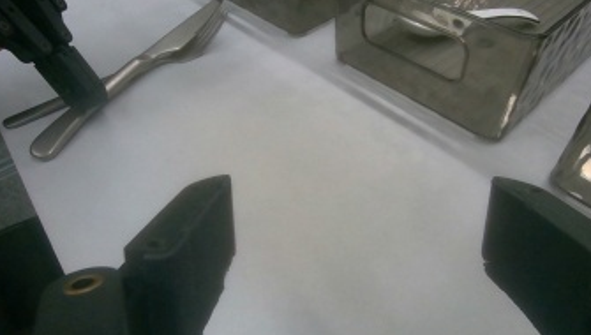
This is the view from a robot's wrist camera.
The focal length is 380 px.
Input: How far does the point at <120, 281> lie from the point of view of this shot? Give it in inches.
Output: 2.7 in.
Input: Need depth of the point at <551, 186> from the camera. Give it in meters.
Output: 0.214 m.
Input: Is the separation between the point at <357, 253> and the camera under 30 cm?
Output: Yes.
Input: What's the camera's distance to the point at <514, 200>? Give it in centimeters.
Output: 8.2 cm.
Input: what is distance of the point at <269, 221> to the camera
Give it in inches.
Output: 8.5 in.
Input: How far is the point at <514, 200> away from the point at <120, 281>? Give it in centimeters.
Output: 8.1 cm.
